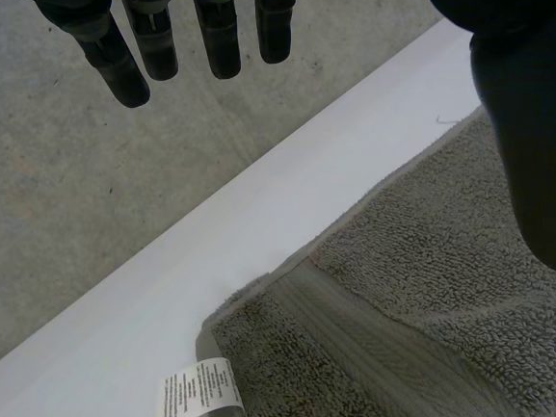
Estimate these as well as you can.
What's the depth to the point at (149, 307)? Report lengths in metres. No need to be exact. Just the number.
0.40
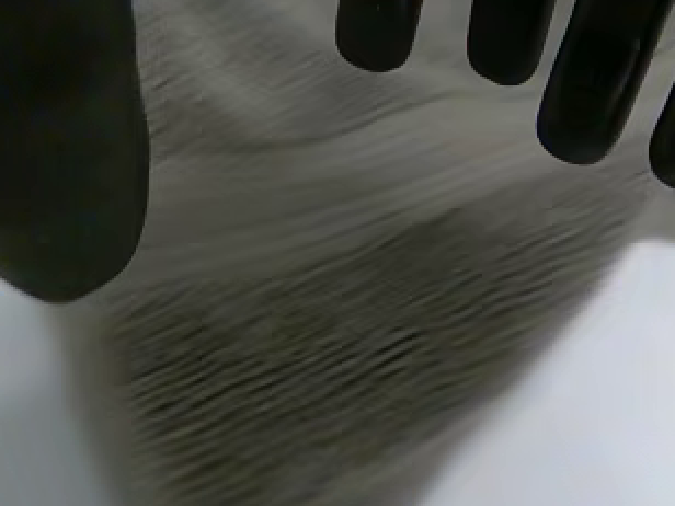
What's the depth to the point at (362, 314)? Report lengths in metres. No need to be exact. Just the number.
0.21
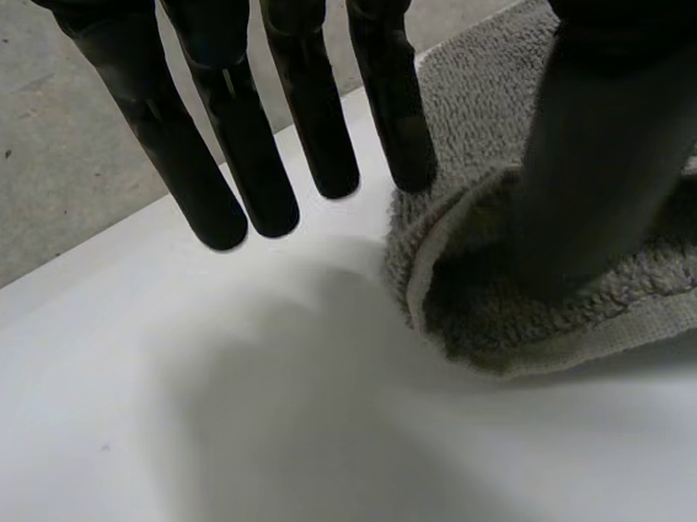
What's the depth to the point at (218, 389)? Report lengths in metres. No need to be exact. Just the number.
0.18
